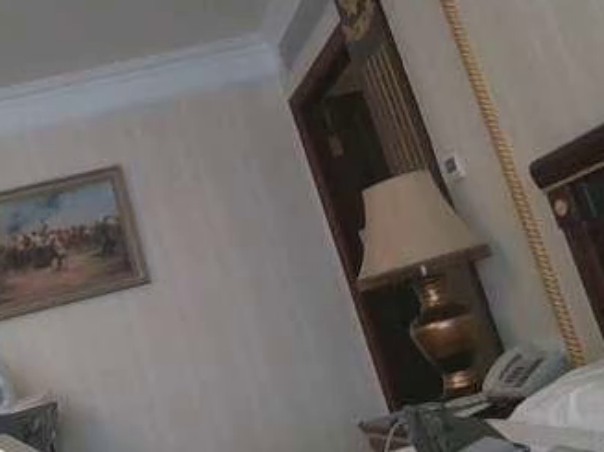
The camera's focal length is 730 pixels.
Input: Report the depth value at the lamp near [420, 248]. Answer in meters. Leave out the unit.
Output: 2.3
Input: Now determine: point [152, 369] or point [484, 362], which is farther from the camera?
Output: point [152, 369]
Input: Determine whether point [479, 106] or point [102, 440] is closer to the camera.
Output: point [479, 106]
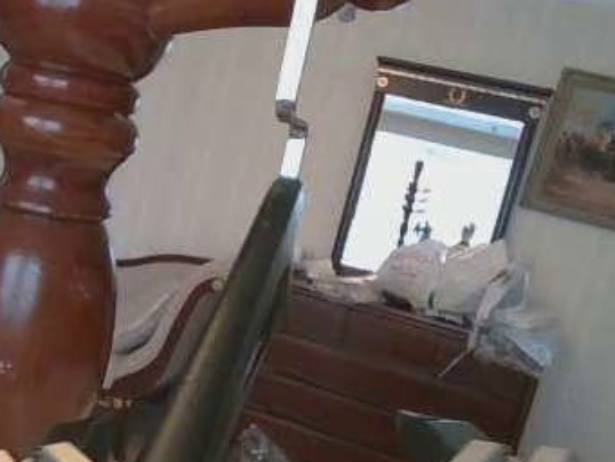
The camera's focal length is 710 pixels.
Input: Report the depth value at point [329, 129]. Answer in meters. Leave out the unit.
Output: 3.4
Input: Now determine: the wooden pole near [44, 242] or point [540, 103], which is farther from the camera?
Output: point [540, 103]
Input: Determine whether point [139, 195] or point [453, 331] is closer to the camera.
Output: point [453, 331]
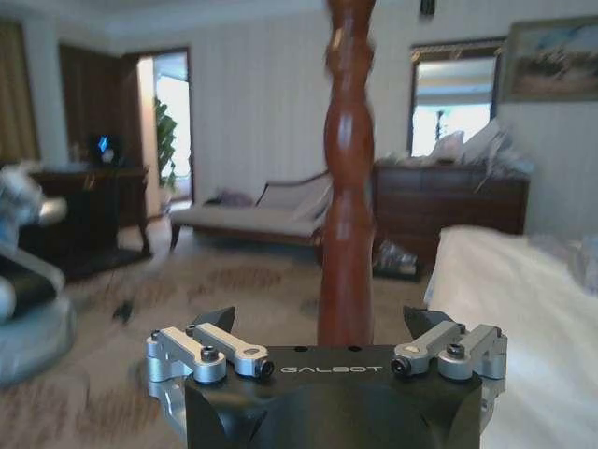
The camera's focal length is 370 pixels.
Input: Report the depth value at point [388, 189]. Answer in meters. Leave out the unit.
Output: 3.0
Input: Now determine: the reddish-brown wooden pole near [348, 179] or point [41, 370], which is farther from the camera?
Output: point [41, 370]
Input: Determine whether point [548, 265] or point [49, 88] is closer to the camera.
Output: point [548, 265]
